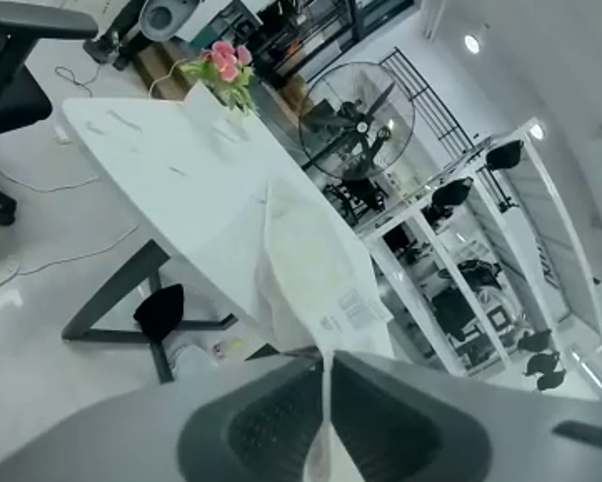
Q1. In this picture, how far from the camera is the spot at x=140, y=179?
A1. I'd say 25.3 centimeters.

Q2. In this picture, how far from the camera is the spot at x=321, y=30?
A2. I'd say 435.6 centimeters.

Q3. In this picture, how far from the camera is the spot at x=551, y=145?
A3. I'd say 418.5 centimeters.

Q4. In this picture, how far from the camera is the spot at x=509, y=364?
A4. I'd say 146.3 centimeters.

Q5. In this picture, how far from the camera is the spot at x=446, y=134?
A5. I'd say 616.1 centimeters.

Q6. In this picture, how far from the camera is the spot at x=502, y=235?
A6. I'd say 143.5 centimeters.

